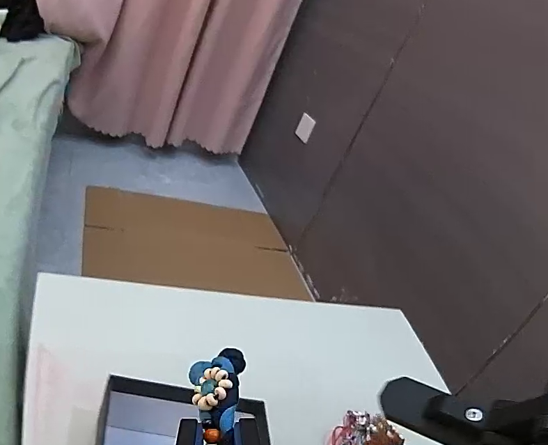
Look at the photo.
the spot at pixel (50, 124) compared to the spot at pixel (492, 136), nearer: the spot at pixel (50, 124)
sensor-to-spot at pixel (30, 195) distance: 472 mm
distance camera to the spot at pixel (535, 149): 751 mm
